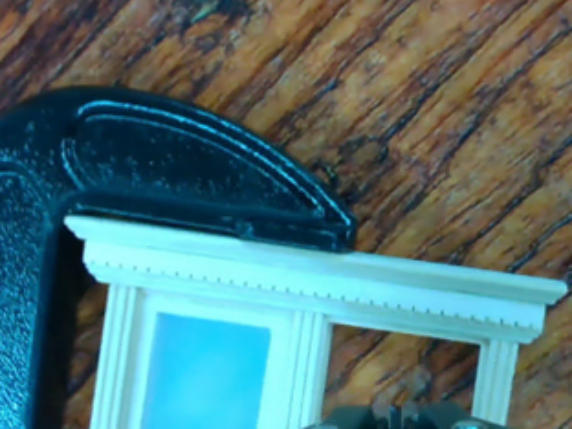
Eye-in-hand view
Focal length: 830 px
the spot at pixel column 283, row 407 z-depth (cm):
28.2
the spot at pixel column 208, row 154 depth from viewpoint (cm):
27.8
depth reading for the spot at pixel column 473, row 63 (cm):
27.2
